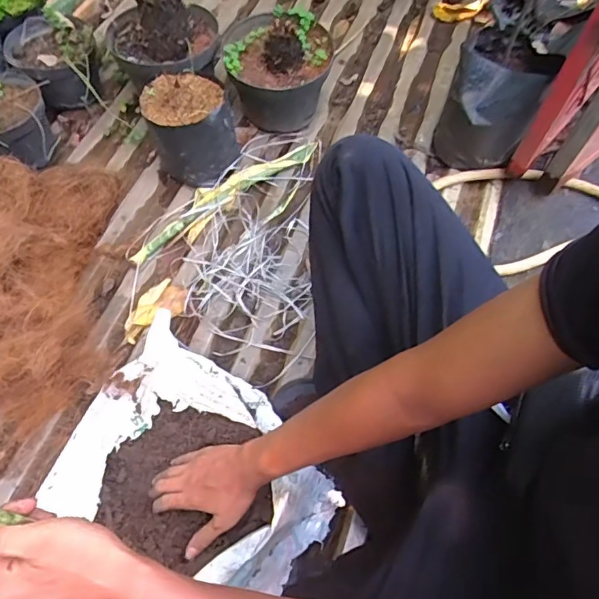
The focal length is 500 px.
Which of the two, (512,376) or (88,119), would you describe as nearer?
(512,376)

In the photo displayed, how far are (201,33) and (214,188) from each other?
334 millimetres

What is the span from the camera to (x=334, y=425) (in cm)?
49.6

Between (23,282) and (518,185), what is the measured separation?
92.0cm

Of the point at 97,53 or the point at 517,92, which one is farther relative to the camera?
the point at 97,53

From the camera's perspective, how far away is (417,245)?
560mm

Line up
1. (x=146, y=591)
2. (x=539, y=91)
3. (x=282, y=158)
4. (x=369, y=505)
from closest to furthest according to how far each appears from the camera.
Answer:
(x=146, y=591), (x=369, y=505), (x=539, y=91), (x=282, y=158)

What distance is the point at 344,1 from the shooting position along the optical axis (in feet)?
4.287

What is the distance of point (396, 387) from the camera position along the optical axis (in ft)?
1.449

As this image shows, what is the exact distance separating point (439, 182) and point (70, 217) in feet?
2.300

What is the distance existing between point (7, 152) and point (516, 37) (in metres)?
0.939

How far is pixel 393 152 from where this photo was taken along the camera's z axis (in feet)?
1.860

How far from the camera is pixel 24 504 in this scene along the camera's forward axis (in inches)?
15.81

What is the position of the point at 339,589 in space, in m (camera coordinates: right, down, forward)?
(0.049, 0.354, 0.612)

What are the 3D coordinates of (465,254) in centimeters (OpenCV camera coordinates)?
(18.6, -5.0, 56.0)

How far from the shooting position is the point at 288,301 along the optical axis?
86.8 centimetres

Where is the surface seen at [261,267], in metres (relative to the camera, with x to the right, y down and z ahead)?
(-0.068, -0.058, 0.896)

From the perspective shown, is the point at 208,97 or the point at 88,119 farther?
the point at 88,119

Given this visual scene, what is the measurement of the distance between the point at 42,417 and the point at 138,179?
1.604 ft

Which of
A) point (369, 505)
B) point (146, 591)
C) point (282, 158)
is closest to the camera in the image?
point (146, 591)

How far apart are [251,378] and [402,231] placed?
0.380 metres

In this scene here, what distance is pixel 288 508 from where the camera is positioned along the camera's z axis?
0.653 m

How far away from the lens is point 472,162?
3.213 ft
